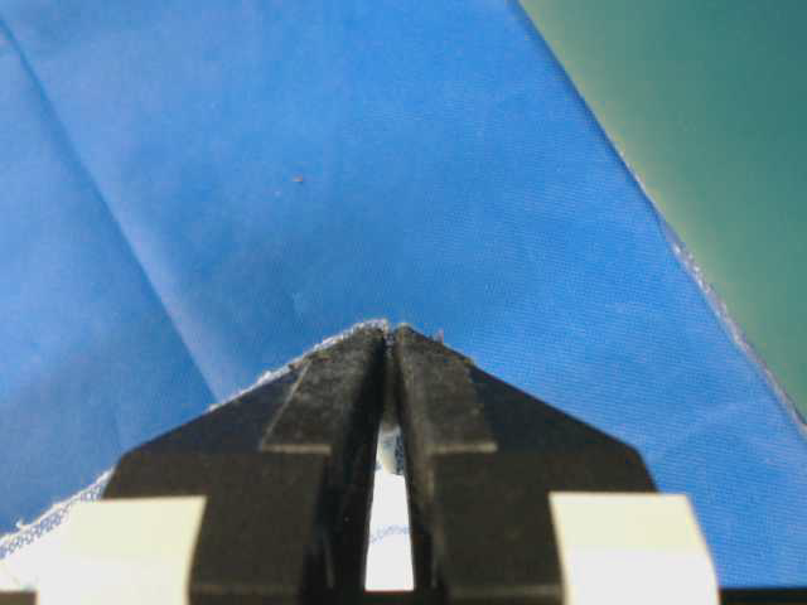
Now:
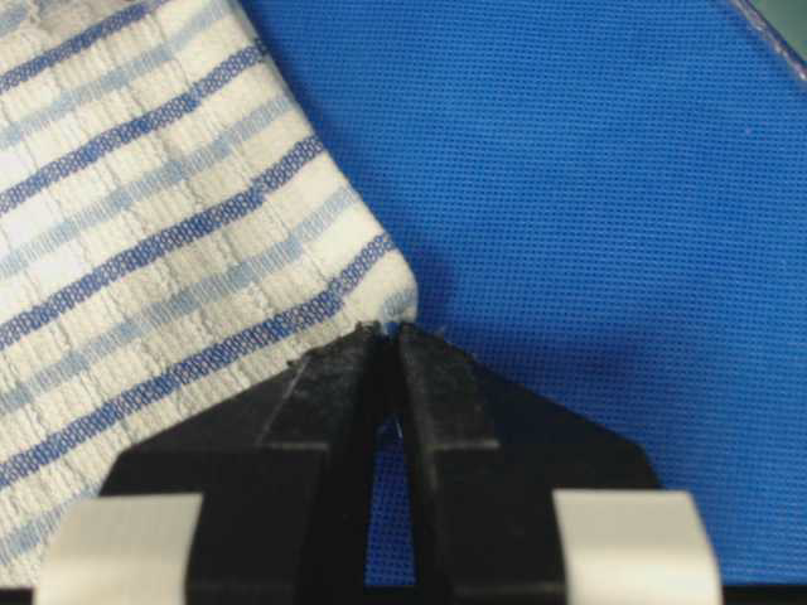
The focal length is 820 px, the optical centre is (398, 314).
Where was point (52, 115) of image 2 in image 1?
hidden
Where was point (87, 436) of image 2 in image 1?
out of view
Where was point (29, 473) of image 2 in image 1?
out of view
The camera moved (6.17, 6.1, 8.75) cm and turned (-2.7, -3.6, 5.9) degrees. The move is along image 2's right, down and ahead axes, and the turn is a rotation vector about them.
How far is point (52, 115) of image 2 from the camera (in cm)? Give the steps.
In image 1: hidden, so can't triangulate
Depth by eye ≈ 18.2 cm
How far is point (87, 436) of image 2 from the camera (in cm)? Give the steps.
In image 1: out of view, so can't triangulate
Depth by eye ≈ 17.3 cm
